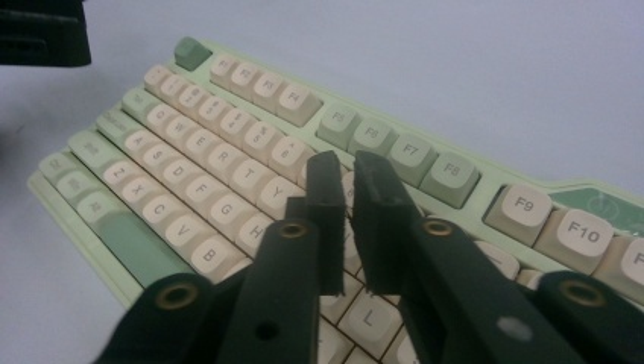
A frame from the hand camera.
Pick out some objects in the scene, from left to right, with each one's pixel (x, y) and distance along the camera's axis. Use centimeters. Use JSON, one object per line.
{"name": "black plastic part", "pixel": [179, 319], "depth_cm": 5.8}
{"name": "green and cream keyboard", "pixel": [189, 170], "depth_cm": 16.2}
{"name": "black plastic part", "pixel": [605, 328], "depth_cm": 5.7}

